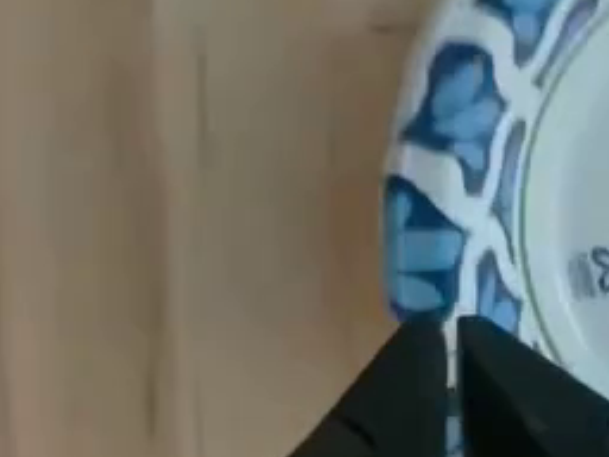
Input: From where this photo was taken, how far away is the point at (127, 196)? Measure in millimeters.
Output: 210 mm
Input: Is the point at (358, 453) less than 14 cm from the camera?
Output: Yes
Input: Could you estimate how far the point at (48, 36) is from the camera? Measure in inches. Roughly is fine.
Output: 8 in
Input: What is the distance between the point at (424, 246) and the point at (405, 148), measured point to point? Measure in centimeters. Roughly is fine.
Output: 2 cm
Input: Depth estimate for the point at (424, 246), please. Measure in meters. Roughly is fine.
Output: 0.14 m
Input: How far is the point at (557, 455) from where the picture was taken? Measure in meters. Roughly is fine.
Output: 0.07 m
